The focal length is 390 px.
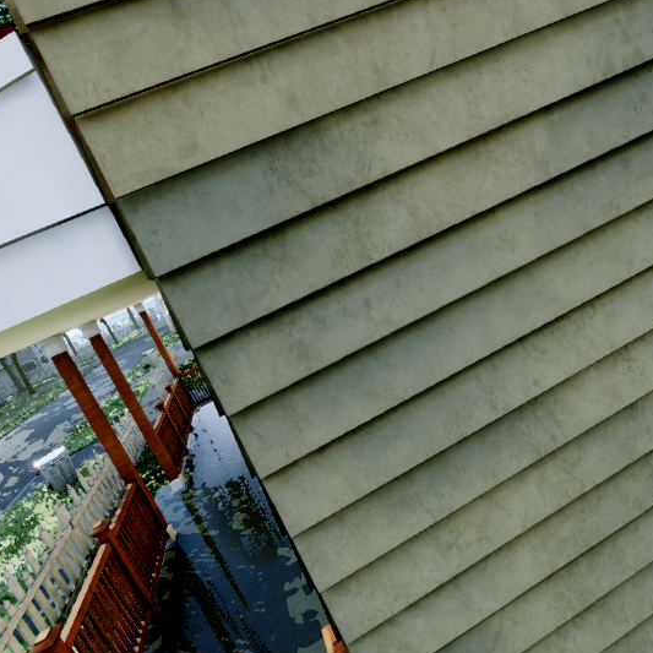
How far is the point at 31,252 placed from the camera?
1110 mm

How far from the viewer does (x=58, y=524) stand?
7476mm

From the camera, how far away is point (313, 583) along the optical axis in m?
1.49

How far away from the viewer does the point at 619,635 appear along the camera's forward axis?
1.88m

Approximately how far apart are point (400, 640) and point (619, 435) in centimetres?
122

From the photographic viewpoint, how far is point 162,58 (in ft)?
3.57

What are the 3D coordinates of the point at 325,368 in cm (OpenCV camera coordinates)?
(-1, 14, 137)

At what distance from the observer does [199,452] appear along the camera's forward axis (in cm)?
686

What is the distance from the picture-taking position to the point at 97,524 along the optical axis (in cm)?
350

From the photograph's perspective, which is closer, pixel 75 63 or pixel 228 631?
pixel 75 63

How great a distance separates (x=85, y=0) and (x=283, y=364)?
1197 millimetres

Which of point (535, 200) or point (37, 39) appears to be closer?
point (37, 39)

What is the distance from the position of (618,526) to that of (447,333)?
1.20 meters

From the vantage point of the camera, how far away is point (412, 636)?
1.60 m

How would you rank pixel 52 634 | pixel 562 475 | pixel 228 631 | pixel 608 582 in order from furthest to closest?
pixel 228 631, pixel 52 634, pixel 608 582, pixel 562 475

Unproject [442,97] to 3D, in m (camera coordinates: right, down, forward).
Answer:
(0.40, -0.79, 1.33)

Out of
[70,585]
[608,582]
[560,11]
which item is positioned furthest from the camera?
[70,585]

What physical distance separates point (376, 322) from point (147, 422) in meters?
5.27

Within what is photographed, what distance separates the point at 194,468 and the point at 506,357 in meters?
5.99

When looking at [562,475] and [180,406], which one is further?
[180,406]

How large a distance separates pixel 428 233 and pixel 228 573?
3959mm

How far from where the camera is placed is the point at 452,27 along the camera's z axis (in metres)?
1.30

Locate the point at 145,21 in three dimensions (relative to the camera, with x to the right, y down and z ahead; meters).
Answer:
(-0.53, -0.89, 1.07)
